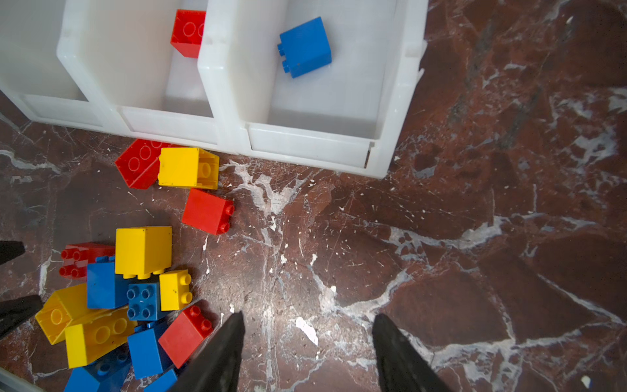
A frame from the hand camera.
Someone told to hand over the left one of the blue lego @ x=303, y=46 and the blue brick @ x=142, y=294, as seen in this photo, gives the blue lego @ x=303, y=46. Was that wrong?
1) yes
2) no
1
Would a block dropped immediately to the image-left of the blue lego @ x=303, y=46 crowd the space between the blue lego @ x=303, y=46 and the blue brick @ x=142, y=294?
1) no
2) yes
2
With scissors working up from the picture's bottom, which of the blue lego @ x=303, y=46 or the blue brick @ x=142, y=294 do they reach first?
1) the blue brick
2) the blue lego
1
